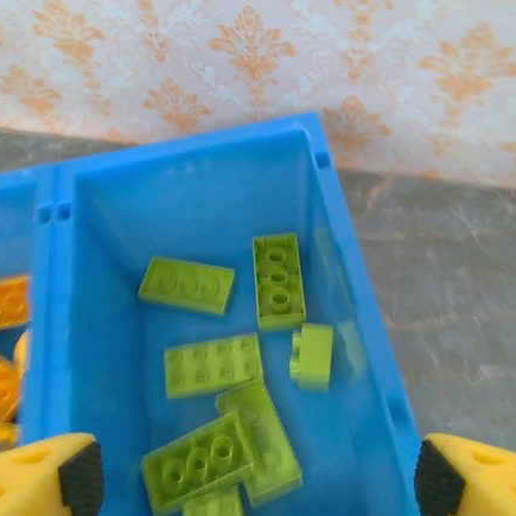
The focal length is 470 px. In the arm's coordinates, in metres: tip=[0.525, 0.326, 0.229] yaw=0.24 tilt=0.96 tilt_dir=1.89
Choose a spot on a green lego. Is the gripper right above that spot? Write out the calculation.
Green lego: at (278, 475)
Spot straight below the gripper: (298, 506)
Gap right in the picture ≈ -0.011 m
Gap up in the picture ≈ 0.016 m
Picture right, in the arm's axes = (cos(yaw), sin(yaw)) = (cos(0.24), sin(0.24)) = (0.971, 0.238)
Picture up, in the arm's axes = (-sin(yaw), cos(yaw)) = (-0.238, 0.971)
Move = gap right × picture right + gap up × picture up = -0.011 × (0.971, 0.238) + 0.016 × (-0.238, 0.971) = (-0.014, 0.013) m
Goal = tip + move = (0.525, 0.326) + (-0.014, 0.013) = (0.511, 0.339) m
Distance to move = √((-0.014)² + 0.013²) = 0.019 m
Lined up (within 0.02 m)? 0.019 < 0.02, so yes
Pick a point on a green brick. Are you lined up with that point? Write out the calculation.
Green brick: at (211, 367)
Spot straight below the gripper: (298, 506)
Gap right in the picture ≈ -0.052 m
Gap up in the picture ≈ 0.082 m
Picture right, in the arm's axes = (cos(yaw), sin(yaw)) = (cos(0.24), sin(0.24)) = (0.971, 0.238)
Picture up, in the arm's axes = (-sin(yaw), cos(yaw)) = (-0.238, 0.971)
Move = gap right × picture right + gap up × picture up = -0.052 × (0.971, 0.238) + 0.082 × (-0.238, 0.971) = (-0.070, 0.067) m
Goal = tip + move = (0.525, 0.326) + (-0.070, 0.067) = (0.455, 0.393) m
Distance to move = √((-0.070)² + 0.067²) = 0.097 m
Lined up (within 0.02 m)? 0.097 ≥ 0.02, so no
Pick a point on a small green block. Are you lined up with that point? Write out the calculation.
Small green block: at (198, 287)
Spot straight below the gripper: (298, 506)
Gap right in the picture ≈ -0.064 m
Gap up in the picture ≈ 0.139 m
Picture right, in the arm's axes = (cos(yaw), sin(yaw)) = (cos(0.24), sin(0.24)) = (0.971, 0.238)
Picture up, in the arm's axes = (-sin(yaw), cos(yaw)) = (-0.238, 0.971)
Move = gap right × picture right + gap up × picture up = -0.064 × (0.971, 0.238) + 0.139 × (-0.238, 0.971) = (-0.095, 0.120) m
Goal = tip + move = (0.525, 0.326) + (-0.095, 0.120) = (0.430, 0.446) m
Distance to move = √((-0.095)² + 0.120²) = 0.153 m
Lined up (within 0.02 m)? 0.153 ≥ 0.02, so no
